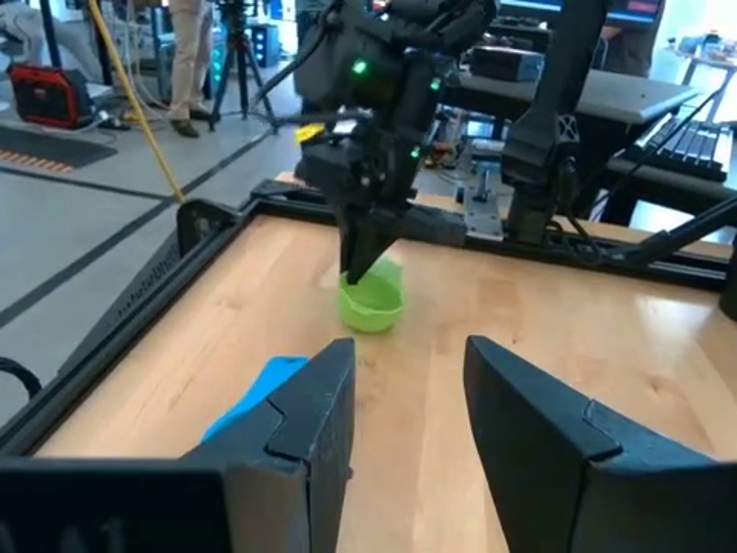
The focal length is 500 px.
Give the 3D distance separating point (541, 295) and the cup at (372, 300).

21.1 cm

Taking depth into account, what's the distance between point (66, 120) and point (160, 300)?

373.2 cm

Identify whichever of point (66, 120) and the cup at (372, 300) lies farther from the camera.

Point (66, 120)

How far into the scene is point (505, 404), counting from the camera?

8.0 cm

For this image, determine the depth of point (541, 295).

57.3 cm

